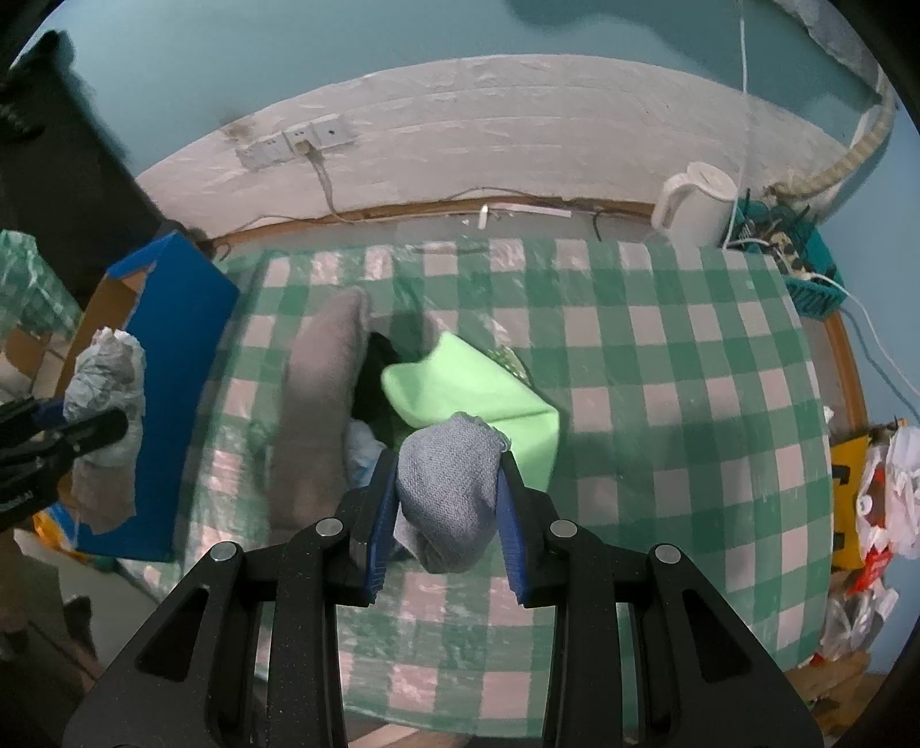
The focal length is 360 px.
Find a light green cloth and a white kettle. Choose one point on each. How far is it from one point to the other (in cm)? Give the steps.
Light green cloth: at (466, 385), depth ≈ 25.8 cm
White kettle: at (698, 201), depth ≈ 49.5 cm
Gap across the image ≈ 57.9 cm
Depth gap = 49.5 − 25.8 = 23.7 cm
Total distance = √(gap across the image² + depth gap²) = √(57.9² + 23.7²) = 62.6 cm
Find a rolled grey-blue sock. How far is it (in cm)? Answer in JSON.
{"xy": [445, 483], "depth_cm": 10.8}
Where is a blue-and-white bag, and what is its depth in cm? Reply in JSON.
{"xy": [361, 449], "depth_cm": 23.1}
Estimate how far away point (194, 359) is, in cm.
29.3
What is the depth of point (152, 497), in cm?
22.9
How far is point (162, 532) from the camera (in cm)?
23.4
